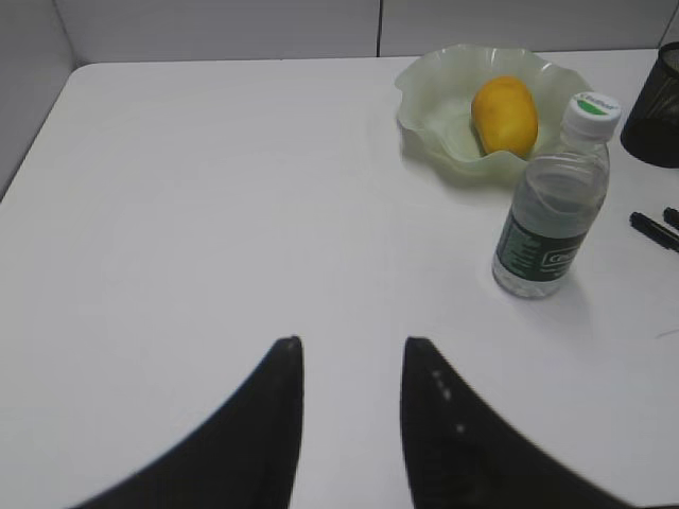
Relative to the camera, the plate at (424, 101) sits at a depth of 59 centimeters.
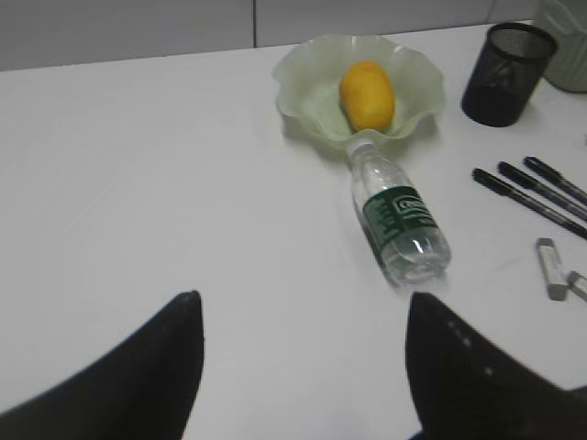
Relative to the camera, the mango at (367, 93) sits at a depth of 53 centimeters.
